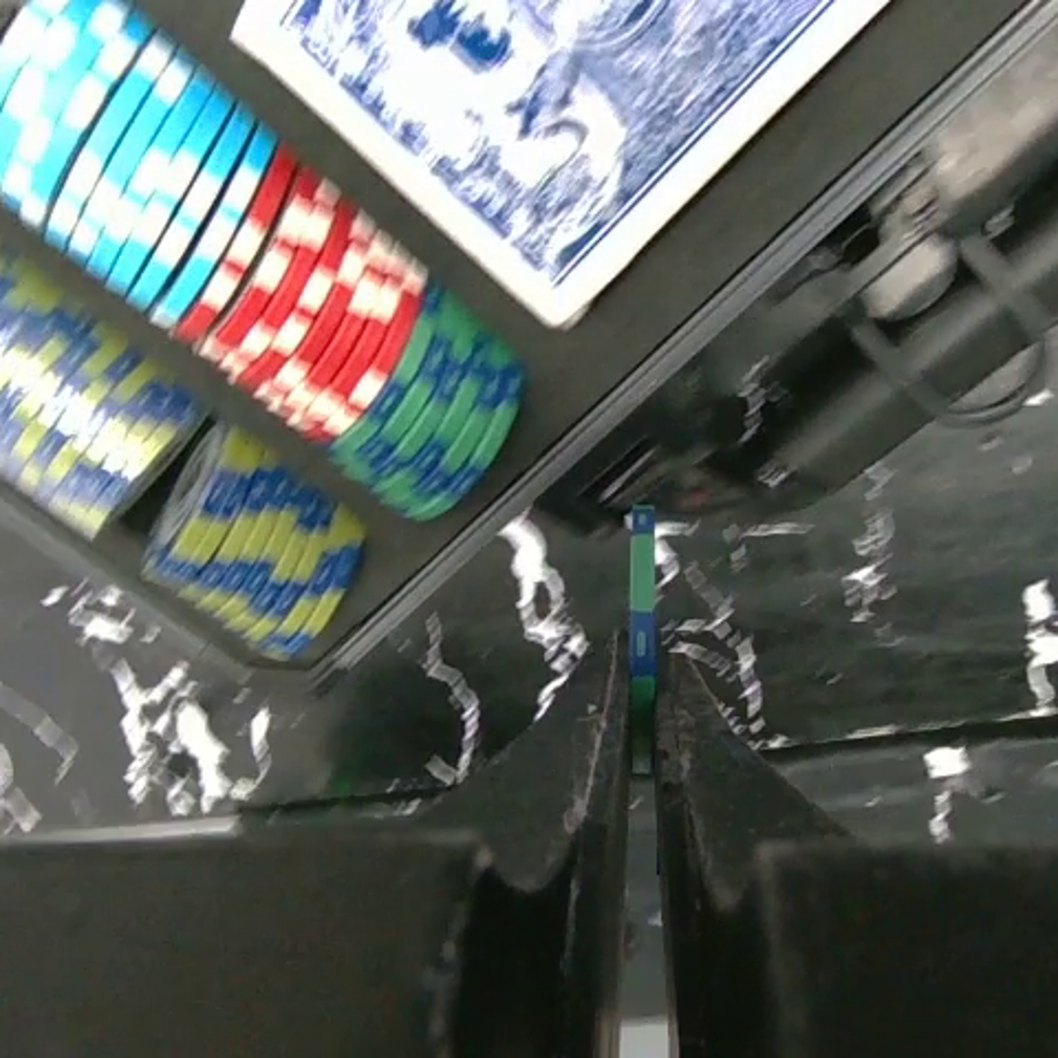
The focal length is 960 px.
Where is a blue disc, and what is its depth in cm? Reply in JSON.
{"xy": [243, 186], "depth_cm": 14.8}
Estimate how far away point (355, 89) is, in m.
0.14
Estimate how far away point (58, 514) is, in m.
0.19
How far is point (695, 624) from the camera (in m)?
0.26
